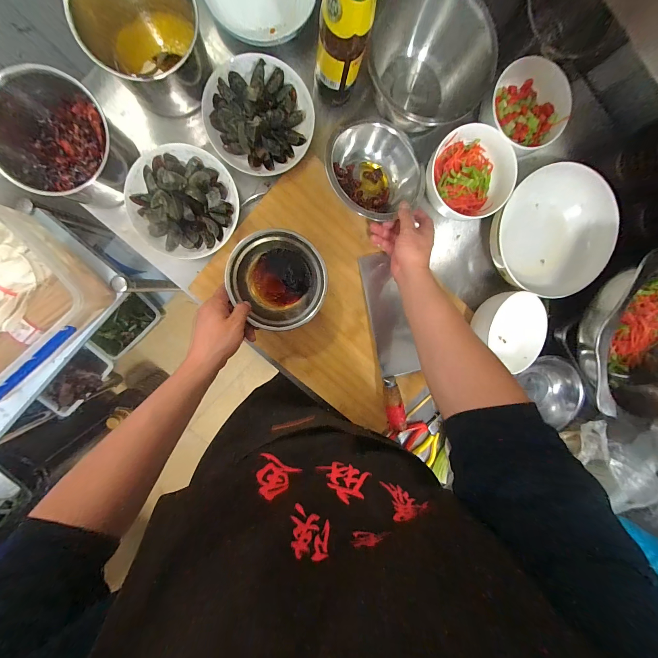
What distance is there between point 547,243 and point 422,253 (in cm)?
34.0

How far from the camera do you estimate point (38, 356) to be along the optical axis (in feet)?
1.927

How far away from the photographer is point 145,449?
12.94 inches

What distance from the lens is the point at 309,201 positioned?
19.68 inches

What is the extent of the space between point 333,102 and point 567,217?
1.583ft

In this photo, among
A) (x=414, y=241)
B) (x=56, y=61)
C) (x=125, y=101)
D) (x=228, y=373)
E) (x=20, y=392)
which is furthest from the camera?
(x=228, y=373)

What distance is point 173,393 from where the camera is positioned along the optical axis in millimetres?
351

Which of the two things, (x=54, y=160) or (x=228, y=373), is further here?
(x=228, y=373)

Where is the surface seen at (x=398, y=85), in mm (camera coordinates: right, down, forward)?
(126, -442, 530)

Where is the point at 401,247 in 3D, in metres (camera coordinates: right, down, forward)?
(0.110, -0.123, 0.442)

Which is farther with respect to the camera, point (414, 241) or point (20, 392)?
point (20, 392)

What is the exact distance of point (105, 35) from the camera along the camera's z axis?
40.4cm

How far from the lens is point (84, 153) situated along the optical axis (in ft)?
1.481

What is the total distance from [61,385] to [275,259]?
0.883m

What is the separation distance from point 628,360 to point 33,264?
4.062ft

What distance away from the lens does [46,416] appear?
924 mm

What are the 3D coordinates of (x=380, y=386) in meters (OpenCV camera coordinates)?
(0.099, 0.111, 0.563)

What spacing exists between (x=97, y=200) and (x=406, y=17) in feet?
1.803

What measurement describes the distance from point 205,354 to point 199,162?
0.326 meters

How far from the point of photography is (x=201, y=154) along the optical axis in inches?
18.86

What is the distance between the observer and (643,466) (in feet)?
1.601

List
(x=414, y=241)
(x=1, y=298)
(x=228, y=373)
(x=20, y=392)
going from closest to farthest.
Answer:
1. (x=414, y=241)
2. (x=1, y=298)
3. (x=20, y=392)
4. (x=228, y=373)

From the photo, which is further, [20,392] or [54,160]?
[20,392]
